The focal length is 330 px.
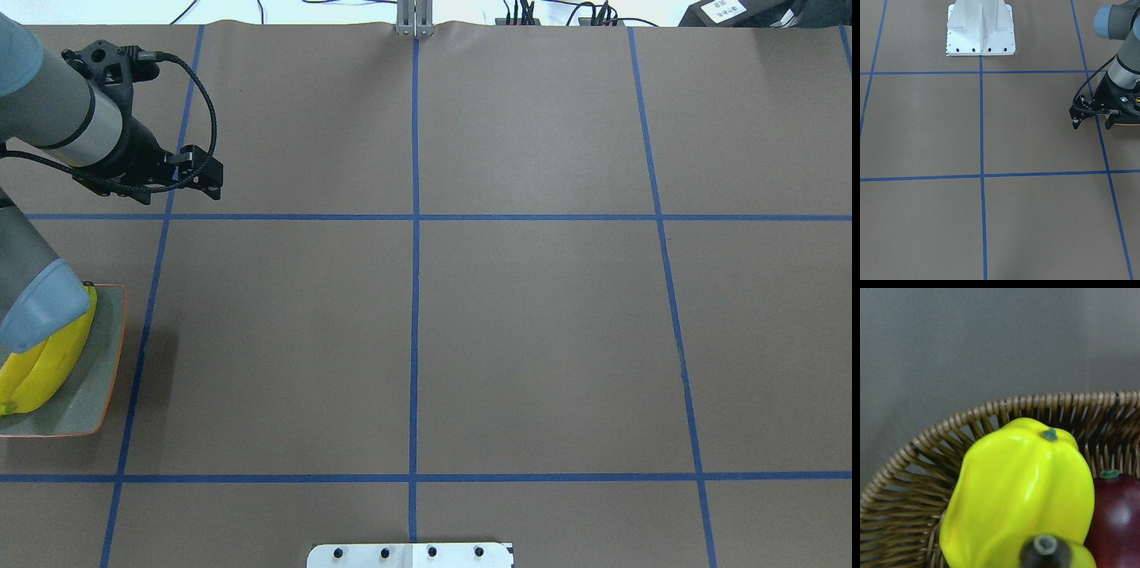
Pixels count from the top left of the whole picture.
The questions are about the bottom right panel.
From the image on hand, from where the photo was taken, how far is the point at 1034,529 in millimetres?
135

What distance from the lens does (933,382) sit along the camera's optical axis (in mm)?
199

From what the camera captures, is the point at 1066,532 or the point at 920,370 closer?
the point at 1066,532

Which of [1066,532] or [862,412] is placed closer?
[1066,532]

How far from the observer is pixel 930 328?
7.62 inches

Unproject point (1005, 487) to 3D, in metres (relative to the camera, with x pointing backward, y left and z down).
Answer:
(-0.140, -0.002, 0.025)

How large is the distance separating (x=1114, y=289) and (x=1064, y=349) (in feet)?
0.151

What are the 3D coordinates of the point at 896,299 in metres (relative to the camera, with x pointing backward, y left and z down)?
(-0.190, 0.057, -0.072)

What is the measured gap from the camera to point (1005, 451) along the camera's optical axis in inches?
5.69

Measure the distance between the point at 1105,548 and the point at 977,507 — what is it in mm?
67

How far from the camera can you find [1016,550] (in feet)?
0.417

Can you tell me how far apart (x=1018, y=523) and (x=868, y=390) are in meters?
0.122

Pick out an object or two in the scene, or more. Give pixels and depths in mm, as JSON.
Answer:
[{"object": "dark red mango", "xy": [1133, 550], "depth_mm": 155}, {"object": "wicker basket", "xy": [898, 514], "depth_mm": 190}, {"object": "ribbed yellow fruit", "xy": [1019, 493], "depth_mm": 136}]

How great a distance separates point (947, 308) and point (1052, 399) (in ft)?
0.274

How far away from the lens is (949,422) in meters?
0.167

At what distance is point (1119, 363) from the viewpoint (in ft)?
0.665

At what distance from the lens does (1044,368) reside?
0.201 m

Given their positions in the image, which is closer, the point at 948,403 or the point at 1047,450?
the point at 1047,450
